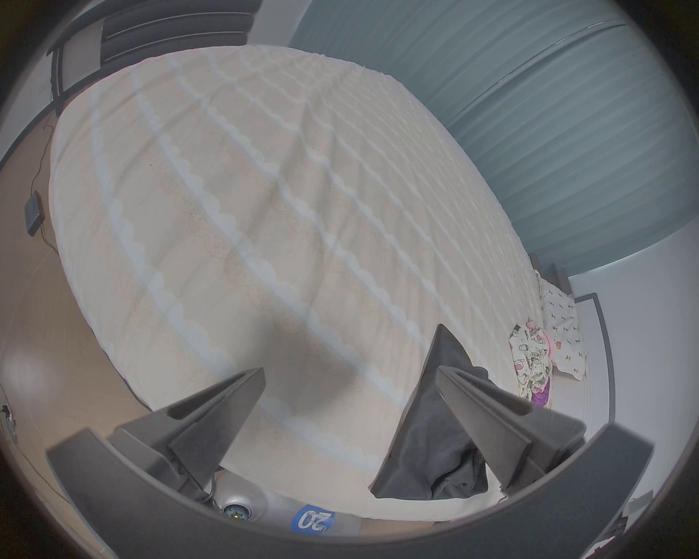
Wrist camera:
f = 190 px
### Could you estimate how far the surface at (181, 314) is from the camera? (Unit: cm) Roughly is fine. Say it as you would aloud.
Eleven centimetres.

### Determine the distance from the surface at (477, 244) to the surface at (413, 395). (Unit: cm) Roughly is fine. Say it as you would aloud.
Forty-one centimetres.

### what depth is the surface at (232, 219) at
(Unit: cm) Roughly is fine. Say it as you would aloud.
Fifteen centimetres.

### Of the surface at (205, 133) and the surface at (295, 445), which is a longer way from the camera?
The surface at (205, 133).

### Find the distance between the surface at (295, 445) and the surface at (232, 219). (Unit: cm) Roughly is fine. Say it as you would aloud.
Twenty centimetres.

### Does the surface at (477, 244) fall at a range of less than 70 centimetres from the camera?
Yes.

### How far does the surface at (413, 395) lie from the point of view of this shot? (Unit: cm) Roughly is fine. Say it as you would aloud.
Twenty centimetres.

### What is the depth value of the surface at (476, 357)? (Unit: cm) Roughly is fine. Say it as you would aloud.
Twenty-nine centimetres.

